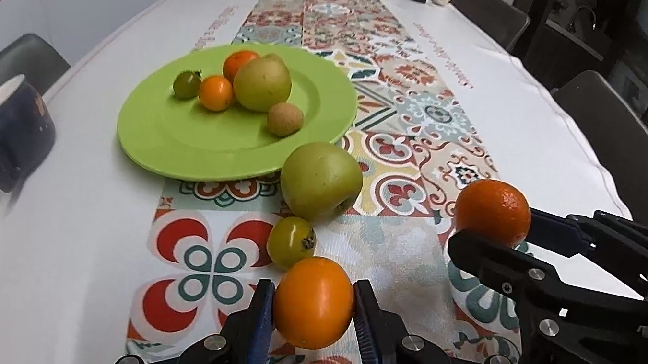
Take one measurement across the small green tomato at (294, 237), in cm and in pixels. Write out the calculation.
Physical size ≈ 2.8 cm
Edge pixels: (267, 253), (312, 228)
Size in pixels = √((312 − 267)² + (253 − 228)²) = 51 px
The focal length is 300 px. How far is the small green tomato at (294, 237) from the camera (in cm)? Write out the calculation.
Depth = focal length × physical size / size in pixels = 300 × 2.8 / 51 = 16.5 cm
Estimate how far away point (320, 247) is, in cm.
18.0
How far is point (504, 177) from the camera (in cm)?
23.8
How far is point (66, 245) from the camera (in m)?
0.159
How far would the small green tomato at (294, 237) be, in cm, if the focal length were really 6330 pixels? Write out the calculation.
Depth = focal length × physical size / size in pixels = 6330 × 2.8 / 51 = 347.5 cm
